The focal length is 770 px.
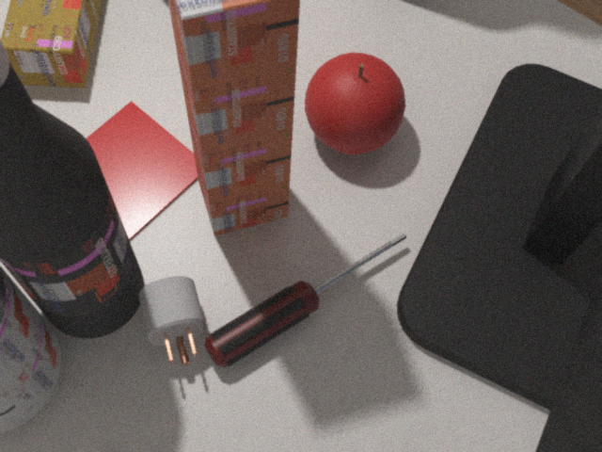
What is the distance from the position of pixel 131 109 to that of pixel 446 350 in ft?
0.827

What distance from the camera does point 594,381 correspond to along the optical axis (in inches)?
11.41

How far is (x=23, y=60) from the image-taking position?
0.489m

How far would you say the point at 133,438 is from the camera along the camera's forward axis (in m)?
0.421

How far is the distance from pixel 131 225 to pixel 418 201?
0.179m

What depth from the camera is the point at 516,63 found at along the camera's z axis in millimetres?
538

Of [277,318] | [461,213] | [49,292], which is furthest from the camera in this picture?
[461,213]

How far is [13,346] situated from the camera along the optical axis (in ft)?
1.164

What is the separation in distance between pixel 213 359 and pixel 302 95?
0.627 ft

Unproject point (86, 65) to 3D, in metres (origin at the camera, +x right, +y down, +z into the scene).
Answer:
(-0.143, -0.106, 0.513)

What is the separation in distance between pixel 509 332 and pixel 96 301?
23.1 cm

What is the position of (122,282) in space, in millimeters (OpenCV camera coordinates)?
(-94, 29, 407)

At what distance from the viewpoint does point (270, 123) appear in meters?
0.378

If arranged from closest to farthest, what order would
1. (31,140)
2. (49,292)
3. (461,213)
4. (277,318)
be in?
(31,140) < (49,292) < (277,318) < (461,213)

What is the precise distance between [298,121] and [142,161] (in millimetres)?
105

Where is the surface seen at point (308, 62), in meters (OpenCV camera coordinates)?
(0.005, -0.112, 0.531)

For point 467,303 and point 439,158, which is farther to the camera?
point 439,158

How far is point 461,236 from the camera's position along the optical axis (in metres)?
0.469

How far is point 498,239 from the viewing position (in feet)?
1.539

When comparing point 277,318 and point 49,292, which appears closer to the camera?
point 49,292

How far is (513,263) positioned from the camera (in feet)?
1.519

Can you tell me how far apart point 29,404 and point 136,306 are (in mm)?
79

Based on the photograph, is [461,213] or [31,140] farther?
[461,213]
